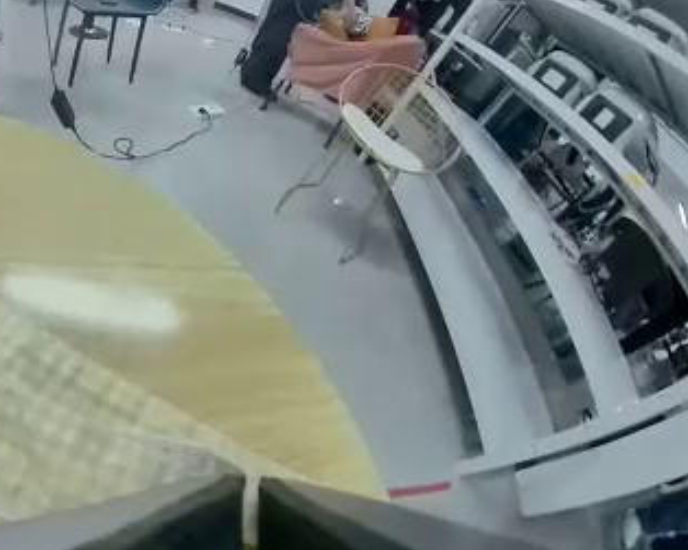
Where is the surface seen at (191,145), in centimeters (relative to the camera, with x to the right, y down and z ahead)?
(-69.6, -64.1, 142.6)

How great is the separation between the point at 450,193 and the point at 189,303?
8.013ft

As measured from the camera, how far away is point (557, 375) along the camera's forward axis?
1.562 meters

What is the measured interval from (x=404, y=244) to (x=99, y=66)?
205.7 centimetres

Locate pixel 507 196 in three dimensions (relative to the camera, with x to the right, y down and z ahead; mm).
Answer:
(670, -323, 1350)

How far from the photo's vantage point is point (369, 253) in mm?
1674

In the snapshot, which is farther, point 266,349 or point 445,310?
point 445,310

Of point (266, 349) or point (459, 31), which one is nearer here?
point (266, 349)

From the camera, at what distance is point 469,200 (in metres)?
2.235

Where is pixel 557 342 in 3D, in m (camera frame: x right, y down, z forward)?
(1.168, 0.333, 1.707)

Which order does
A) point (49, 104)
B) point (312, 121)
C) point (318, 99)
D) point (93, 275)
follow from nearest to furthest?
point (93, 275), point (49, 104), point (312, 121), point (318, 99)

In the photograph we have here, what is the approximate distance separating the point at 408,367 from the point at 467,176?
5.659ft

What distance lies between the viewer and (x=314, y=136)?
219.9cm

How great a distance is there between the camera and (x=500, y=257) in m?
1.940

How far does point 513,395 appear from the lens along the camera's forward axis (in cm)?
139.9

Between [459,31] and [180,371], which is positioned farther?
[459,31]

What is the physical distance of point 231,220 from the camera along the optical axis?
1270mm

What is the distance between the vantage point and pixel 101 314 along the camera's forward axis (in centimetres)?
11.1

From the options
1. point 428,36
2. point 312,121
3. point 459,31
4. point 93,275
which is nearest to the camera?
point 93,275

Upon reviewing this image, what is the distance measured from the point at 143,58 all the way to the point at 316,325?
6.858ft

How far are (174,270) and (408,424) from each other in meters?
1.206

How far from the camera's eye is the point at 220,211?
126.4cm

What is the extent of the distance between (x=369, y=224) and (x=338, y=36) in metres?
1.190
